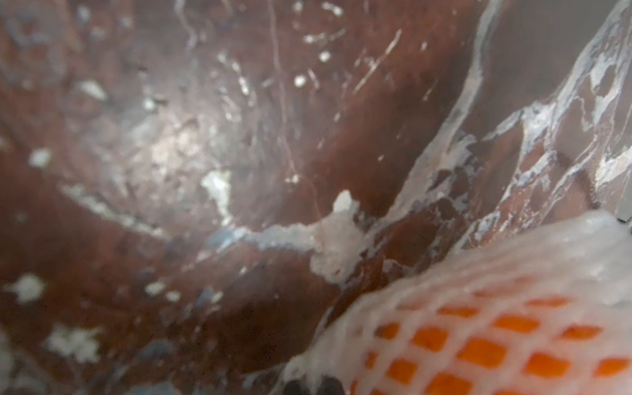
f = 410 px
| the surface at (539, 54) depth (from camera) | 11.2 cm |
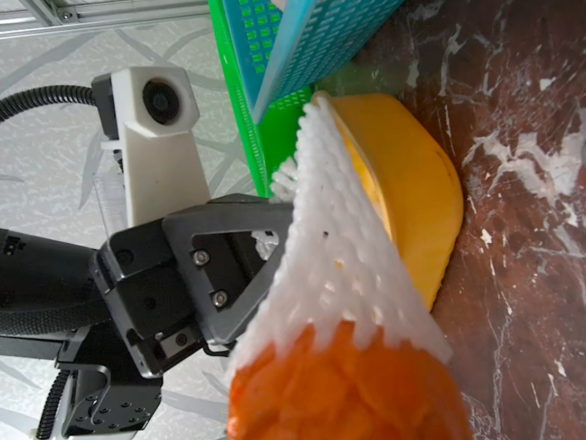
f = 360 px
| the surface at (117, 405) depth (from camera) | 26.9 cm |
